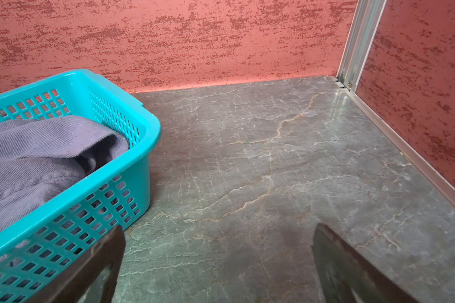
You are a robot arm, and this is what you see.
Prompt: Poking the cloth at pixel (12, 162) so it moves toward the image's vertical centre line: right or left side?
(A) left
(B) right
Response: A

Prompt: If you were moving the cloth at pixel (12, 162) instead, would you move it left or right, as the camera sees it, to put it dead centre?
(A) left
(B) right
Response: B

